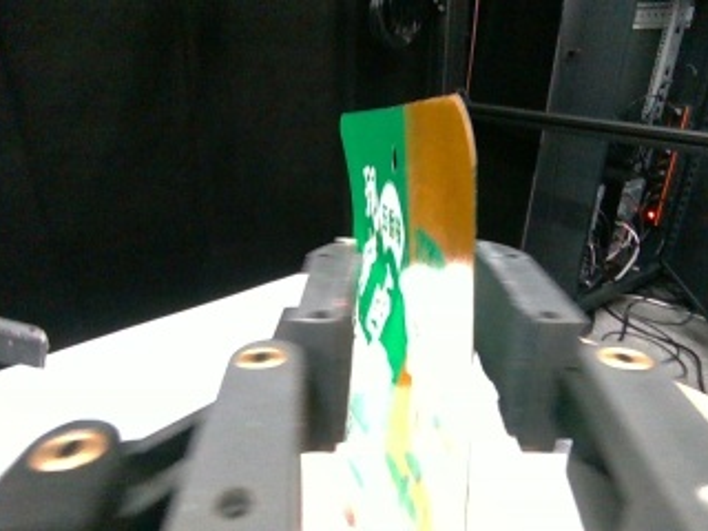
Comparing pixel (164, 69) with pixel (213, 251), the object at greater depth is pixel (213, 251).
The distance from the camera to pixel (58, 255) is 1051 mm.
The distance from the camera to pixel (509, 191) comes out to 1464 mm.
Of the two, pixel (98, 328) and pixel (29, 169), the farther is pixel (98, 328).
The camera is separated from pixel (695, 147) by 864 mm.
The 3D distance between pixel (213, 251) and pixel (58, 255) comes to 332 mm.
